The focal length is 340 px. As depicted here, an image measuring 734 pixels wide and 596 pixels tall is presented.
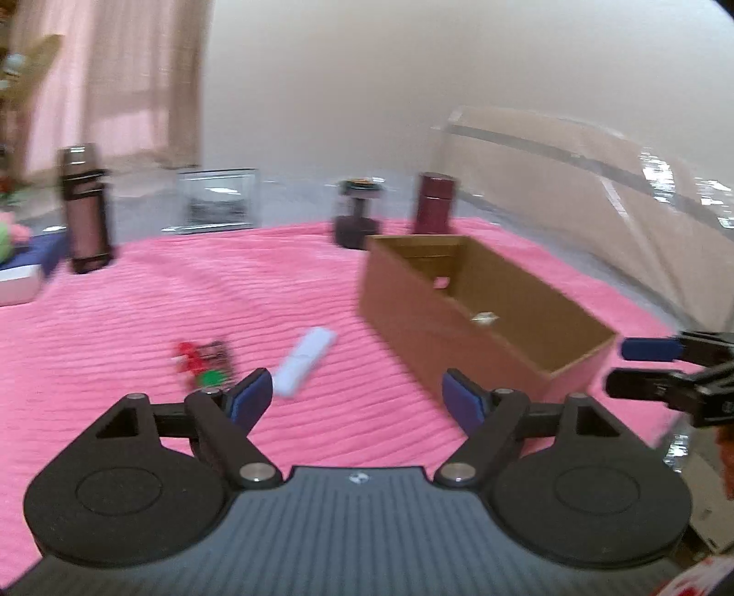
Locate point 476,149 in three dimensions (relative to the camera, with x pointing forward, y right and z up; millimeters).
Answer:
(1541, 596, 703)

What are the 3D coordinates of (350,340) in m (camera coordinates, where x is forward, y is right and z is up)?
(0.506, -0.011, -0.075)

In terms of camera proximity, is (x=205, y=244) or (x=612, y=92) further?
(x=612, y=92)

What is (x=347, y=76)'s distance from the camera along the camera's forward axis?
1.345 meters

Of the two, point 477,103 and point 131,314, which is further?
point 477,103

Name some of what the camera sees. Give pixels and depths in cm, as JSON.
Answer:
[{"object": "white bar-shaped remote", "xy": [304, 360], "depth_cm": 44.2}]

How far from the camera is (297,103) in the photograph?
132.1 cm

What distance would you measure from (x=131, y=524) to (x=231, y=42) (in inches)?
60.84

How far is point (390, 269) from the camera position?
1.505 feet

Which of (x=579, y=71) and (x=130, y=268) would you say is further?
(x=579, y=71)

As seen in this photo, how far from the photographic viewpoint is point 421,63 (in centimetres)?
144.3

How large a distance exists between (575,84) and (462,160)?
736 mm

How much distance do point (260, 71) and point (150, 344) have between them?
1.247 m

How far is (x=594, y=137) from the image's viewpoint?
0.978 m

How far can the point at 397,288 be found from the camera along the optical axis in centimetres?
44.7

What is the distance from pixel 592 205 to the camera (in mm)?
1022

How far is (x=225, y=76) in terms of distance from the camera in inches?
44.43

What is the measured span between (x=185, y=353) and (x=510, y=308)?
19.52 inches
